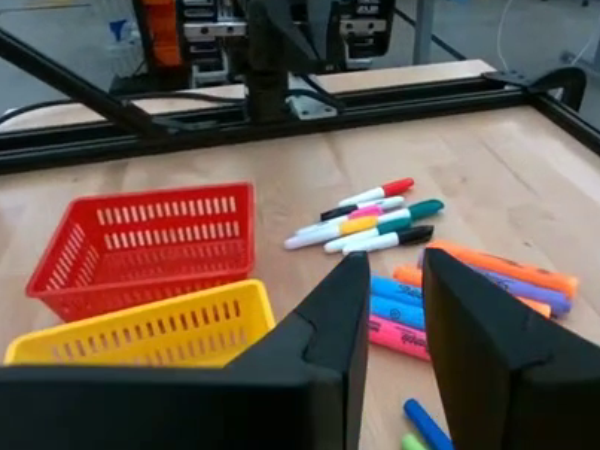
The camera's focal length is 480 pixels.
How far do I need to slide sideways to line up with the orange marker at pixel (407, 273), in millimetres? -> 38 mm right, more or less.
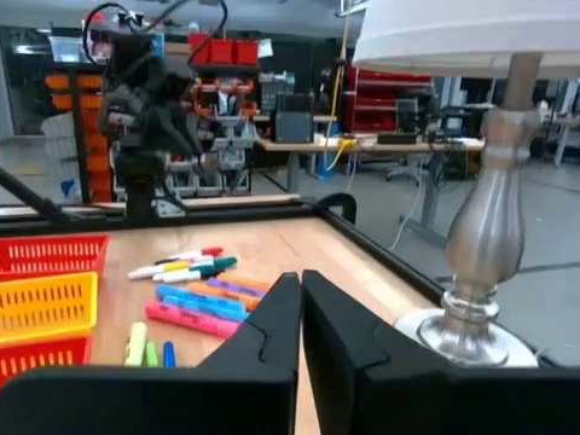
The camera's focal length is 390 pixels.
How far do I need to slide sideways to line up with the orange marker at pixel (222, 277), in millimetres? -> 61 mm left, more or less.
